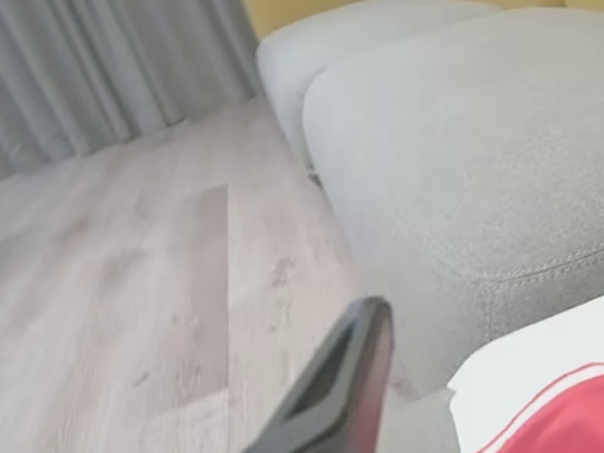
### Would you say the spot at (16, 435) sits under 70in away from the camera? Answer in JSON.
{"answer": true}

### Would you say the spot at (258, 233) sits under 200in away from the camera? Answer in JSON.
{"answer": true}

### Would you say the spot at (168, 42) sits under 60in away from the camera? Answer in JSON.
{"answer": false}

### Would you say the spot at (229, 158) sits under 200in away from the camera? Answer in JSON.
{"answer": true}

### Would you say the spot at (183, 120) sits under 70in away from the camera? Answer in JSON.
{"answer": false}

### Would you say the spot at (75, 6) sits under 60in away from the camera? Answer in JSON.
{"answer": false}

